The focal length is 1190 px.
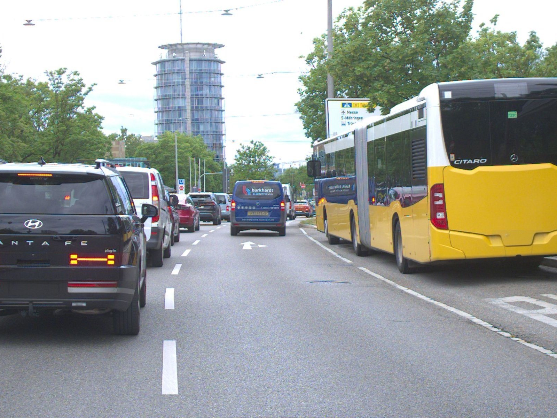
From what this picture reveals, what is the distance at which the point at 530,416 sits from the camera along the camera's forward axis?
26.6ft

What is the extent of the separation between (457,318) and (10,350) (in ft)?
18.0

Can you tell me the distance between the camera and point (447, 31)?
120ft

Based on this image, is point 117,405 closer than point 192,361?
Yes

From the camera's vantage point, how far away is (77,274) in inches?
417

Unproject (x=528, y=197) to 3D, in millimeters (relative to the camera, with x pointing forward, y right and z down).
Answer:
(17724, 3701, -164)

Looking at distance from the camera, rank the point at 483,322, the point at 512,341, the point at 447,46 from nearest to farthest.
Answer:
1. the point at 512,341
2. the point at 483,322
3. the point at 447,46

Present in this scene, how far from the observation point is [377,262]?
23897 millimetres

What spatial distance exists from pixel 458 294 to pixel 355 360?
669 cm

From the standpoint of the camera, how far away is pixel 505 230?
699 inches

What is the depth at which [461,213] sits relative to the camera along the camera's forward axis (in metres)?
17.7

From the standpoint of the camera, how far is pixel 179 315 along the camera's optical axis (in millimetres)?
14047

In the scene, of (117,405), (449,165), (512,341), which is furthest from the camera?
(449,165)

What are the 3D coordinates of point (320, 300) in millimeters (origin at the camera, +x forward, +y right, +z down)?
(16216, 567, 1231)

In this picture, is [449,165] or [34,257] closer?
[34,257]

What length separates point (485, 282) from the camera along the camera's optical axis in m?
18.5

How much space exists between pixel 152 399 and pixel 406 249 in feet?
43.0

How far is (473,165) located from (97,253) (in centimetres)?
843

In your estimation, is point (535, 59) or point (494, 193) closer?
point (494, 193)

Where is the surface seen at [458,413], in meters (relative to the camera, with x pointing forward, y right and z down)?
(8.28, 1.25, 1.40)

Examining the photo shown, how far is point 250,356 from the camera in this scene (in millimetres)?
10797

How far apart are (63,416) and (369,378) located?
2.80 metres

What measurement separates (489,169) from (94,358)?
875 centimetres
